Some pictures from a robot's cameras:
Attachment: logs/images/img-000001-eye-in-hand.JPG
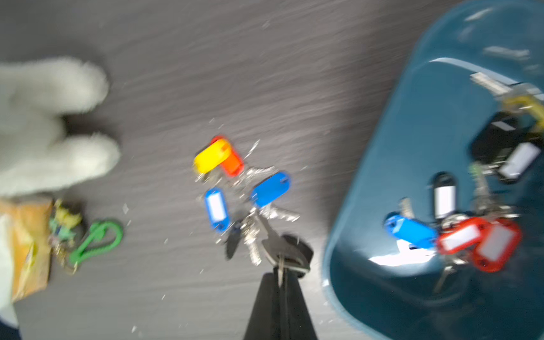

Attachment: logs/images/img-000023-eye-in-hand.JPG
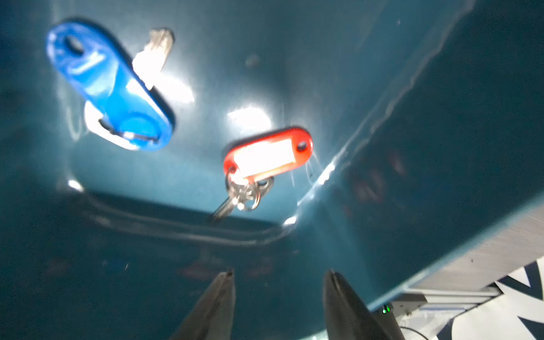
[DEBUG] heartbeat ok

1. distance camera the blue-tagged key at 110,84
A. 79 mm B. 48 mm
A.
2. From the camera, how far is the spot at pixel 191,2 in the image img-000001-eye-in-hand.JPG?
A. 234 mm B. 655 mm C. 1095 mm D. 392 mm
A.
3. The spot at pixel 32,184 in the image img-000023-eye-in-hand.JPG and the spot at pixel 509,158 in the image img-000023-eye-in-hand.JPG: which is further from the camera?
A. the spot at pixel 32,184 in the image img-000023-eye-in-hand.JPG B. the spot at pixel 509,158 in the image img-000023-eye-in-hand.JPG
A.
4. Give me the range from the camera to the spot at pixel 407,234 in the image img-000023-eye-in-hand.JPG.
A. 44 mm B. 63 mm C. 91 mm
C.
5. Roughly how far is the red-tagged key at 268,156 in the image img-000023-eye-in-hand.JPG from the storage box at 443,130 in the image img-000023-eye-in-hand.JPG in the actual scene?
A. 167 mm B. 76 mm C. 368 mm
B.
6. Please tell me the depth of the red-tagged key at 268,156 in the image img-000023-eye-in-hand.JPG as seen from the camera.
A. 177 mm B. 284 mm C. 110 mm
C.
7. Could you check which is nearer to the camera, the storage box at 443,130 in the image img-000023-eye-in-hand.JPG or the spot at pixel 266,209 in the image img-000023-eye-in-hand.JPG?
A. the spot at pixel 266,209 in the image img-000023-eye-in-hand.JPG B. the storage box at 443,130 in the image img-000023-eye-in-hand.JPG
B.
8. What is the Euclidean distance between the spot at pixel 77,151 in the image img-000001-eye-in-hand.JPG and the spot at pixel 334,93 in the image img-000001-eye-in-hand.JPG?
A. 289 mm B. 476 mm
A.
